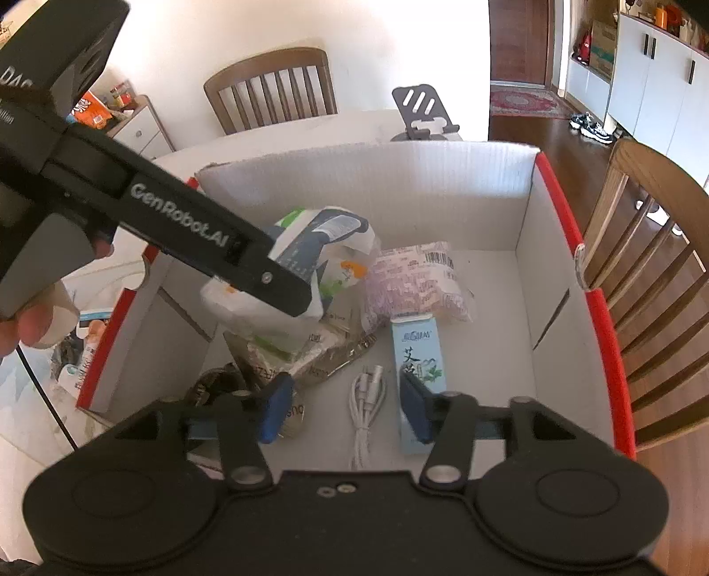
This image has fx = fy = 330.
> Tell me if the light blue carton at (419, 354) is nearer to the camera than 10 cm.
Nope
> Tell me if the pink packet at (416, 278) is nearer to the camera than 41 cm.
Yep
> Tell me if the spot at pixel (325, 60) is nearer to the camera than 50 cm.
Nope
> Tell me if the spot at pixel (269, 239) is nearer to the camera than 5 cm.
Nope
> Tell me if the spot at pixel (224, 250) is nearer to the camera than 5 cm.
Nope
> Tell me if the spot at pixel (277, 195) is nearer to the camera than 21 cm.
Nope
